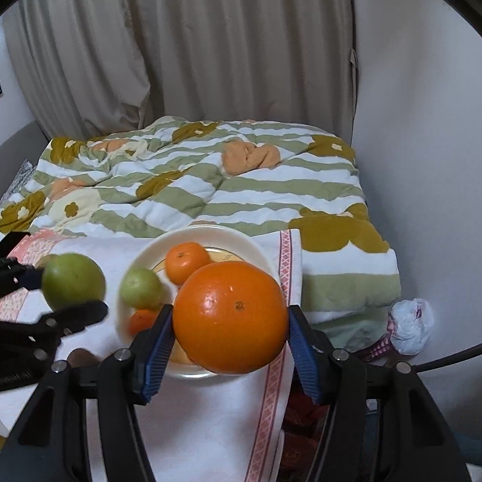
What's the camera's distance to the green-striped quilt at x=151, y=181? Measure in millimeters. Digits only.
758
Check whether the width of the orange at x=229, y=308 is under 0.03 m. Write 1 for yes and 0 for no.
0
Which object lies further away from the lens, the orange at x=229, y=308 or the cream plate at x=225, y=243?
cream plate
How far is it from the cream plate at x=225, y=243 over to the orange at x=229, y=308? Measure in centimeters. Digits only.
22.0
